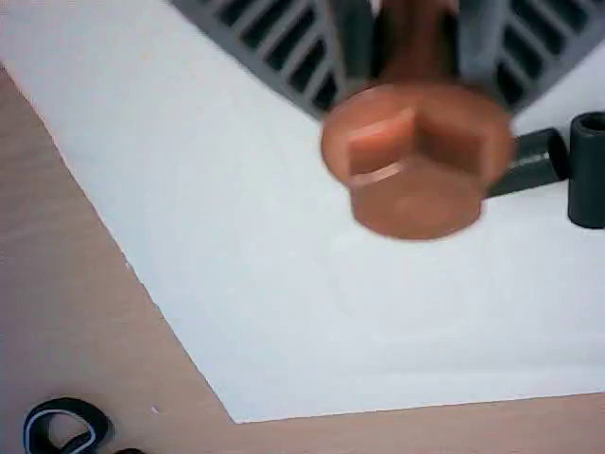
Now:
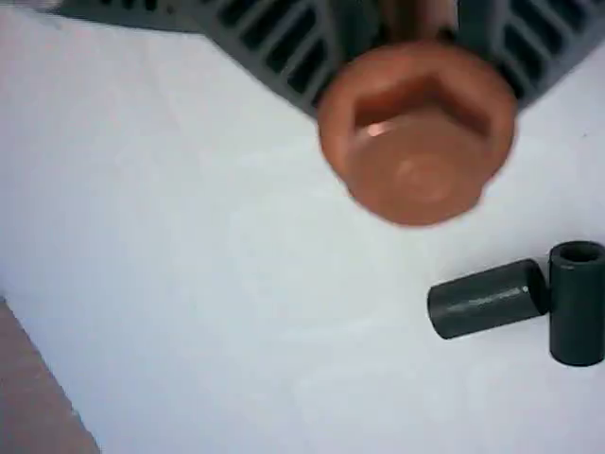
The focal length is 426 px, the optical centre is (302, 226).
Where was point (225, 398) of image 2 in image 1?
out of view
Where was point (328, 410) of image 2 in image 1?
out of view
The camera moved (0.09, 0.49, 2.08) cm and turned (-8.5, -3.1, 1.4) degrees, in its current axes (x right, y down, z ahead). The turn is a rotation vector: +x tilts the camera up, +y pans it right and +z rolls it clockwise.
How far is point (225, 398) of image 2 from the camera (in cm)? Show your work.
In image 1: out of view, so can't triangulate
Depth ~ 23.0 cm
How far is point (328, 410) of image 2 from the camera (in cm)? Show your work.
In image 1: out of view, so can't triangulate
Depth ~ 23.8 cm
